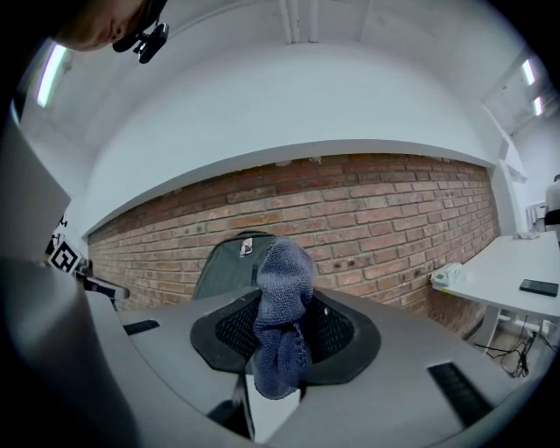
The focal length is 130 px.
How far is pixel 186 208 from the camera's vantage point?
1.969 ft

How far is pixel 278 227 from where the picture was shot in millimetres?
538

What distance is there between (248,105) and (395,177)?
0.759m

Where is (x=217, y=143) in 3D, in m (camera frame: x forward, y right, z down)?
(0.459, -0.281, -0.327)

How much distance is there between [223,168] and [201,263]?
0.447 m

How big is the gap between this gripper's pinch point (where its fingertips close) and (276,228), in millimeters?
434

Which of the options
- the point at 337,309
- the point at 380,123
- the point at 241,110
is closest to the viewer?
the point at 337,309

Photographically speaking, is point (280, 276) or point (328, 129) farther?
point (328, 129)

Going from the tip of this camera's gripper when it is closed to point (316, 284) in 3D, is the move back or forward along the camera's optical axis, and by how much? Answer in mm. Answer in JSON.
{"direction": "forward", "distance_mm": 383}

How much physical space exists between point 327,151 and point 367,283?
56.4 cm

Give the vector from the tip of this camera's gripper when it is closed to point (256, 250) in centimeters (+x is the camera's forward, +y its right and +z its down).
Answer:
(32.0, -9.0, 3.9)

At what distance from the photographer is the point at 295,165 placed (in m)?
0.567

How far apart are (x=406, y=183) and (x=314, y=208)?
491 millimetres

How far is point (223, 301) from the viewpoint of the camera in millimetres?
71

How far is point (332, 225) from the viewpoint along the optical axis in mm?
517

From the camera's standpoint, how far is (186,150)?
47.4 cm

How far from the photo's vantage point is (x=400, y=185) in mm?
503

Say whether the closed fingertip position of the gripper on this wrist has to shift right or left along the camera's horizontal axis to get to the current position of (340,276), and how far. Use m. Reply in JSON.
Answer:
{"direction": "right", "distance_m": 0.224}

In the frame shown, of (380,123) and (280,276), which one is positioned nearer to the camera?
(280,276)

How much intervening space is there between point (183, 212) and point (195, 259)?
0.262m

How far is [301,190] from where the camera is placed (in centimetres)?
55.0

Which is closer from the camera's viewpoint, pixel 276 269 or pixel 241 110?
pixel 276 269

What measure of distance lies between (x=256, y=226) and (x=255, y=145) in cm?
31.7

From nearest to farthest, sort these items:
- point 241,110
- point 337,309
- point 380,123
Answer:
point 337,309 < point 380,123 < point 241,110

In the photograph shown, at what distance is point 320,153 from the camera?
49.4 cm

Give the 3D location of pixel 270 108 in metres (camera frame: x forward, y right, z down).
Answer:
(0.452, -0.064, -0.484)

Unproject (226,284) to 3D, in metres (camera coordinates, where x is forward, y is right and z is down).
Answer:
(0.328, -0.165, 0.171)
